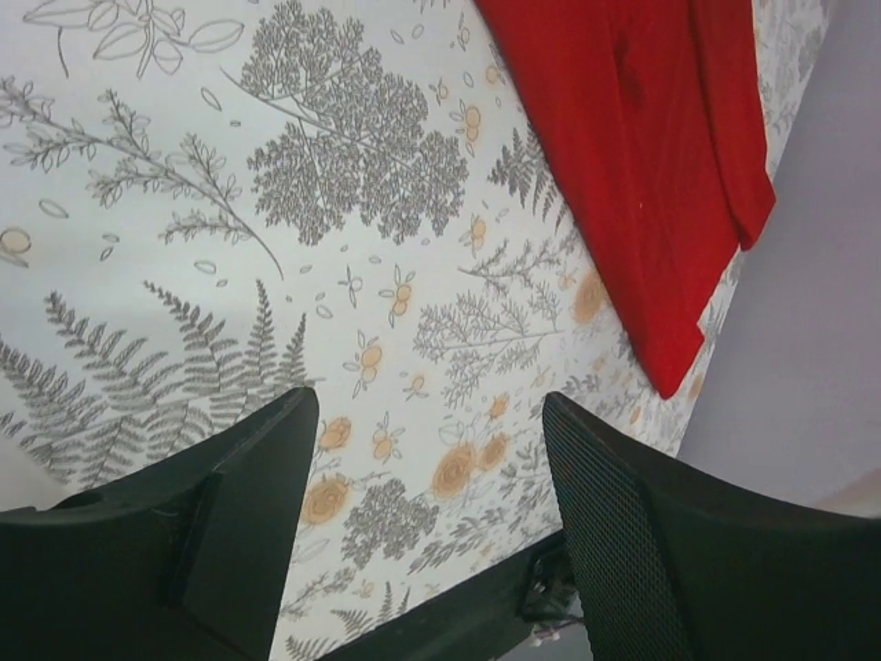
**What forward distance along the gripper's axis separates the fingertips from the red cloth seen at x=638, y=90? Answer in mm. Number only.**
278

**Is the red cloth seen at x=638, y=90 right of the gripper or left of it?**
right

